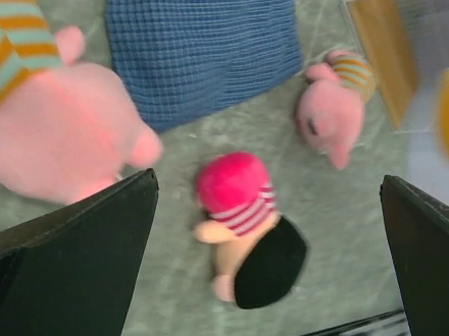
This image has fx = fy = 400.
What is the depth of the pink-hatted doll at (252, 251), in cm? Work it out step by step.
True size ≈ 17.2 cm
Edge pixels: (209, 165), (277, 301)
Size in the image = √((277 - 209)² + (301 - 165)²) = 152 px
Depth = focal length × true size / size in the image = 400 × 17.2 / 152 = 45.3 cm
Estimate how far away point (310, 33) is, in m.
0.635
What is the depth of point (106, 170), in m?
0.300
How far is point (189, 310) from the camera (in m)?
0.449
